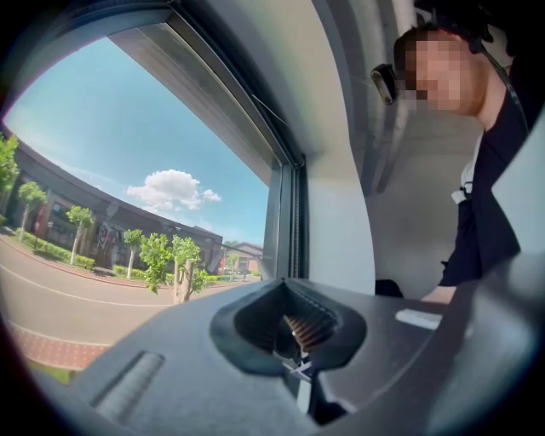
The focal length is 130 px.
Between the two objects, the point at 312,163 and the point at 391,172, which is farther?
the point at 391,172

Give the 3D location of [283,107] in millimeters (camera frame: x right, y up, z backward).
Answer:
(18, 444, -437)

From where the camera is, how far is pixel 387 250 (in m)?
1.015

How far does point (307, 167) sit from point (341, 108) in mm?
325

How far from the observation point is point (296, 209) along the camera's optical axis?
0.538 meters

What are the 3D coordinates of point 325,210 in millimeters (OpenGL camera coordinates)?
(202, 23, -539)

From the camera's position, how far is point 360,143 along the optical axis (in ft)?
2.504

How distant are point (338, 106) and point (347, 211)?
0.442 m

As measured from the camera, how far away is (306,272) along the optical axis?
18.66 inches

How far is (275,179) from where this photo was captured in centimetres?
64.1

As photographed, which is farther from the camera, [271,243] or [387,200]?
[387,200]

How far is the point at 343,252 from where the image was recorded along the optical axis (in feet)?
1.483

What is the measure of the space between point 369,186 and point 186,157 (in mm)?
1513

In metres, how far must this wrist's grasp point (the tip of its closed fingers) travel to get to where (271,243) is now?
0.428

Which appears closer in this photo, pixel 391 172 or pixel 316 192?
pixel 316 192

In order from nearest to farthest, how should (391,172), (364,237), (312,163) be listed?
(364,237)
(312,163)
(391,172)

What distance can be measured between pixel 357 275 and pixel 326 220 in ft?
0.811

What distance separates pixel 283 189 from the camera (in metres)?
0.597

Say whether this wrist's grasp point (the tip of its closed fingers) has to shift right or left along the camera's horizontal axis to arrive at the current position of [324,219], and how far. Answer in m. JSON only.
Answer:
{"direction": "right", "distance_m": 0.184}

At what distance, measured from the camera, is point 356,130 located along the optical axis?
678 mm

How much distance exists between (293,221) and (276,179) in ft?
0.816

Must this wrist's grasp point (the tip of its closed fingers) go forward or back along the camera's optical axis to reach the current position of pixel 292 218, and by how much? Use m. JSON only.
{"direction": "forward", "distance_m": 0.421}

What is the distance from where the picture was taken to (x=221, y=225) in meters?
0.416

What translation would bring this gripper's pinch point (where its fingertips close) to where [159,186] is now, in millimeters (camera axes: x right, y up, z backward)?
(-326, 131, -159)

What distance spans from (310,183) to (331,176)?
108 millimetres

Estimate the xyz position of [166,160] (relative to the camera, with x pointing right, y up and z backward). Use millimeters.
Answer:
(-321, 159, -284)

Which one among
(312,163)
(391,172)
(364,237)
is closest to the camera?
(364,237)
